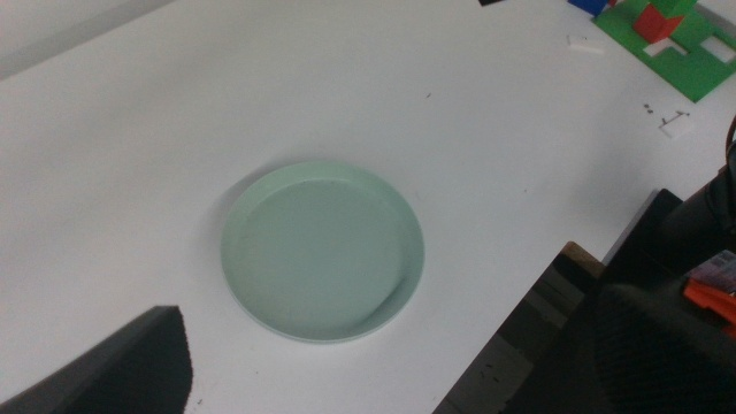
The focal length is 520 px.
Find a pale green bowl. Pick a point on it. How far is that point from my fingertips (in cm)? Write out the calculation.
Where the fingertips would meet: pixel (385, 343), depth ≈ 11.9 cm
Pale green bowl: pixel (322, 250), depth ≈ 50.2 cm
Ahead = object depth - fingertip depth = 50.2 - 11.9 = 38.3 cm
Right of the fingertips ≈ -4.7 cm
Down from the fingertips ≈ 1.0 cm
Straight-line distance = √(ahead² + right² + down²) = √(38.3² + (-4.7)² + 1.0²) = 38.6 cm
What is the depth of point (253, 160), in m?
0.547
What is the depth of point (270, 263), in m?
0.485
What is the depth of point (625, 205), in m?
0.600
